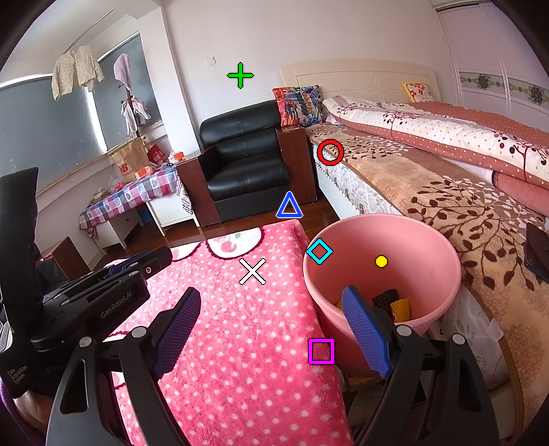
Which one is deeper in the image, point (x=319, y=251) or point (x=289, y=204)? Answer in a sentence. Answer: Point (x=289, y=204) lies farther out.
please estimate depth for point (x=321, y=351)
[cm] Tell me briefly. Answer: 19.7 centimetres from the camera.
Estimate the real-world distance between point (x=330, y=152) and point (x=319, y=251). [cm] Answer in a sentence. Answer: I get 73.0 centimetres.
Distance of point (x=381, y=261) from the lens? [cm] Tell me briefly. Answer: Roughly 35.8 centimetres from the viewpoint.
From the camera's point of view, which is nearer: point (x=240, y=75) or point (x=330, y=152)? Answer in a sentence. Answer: Point (x=330, y=152) is closest.
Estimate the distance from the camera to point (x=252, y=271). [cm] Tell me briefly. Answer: Around 34.3 centimetres.
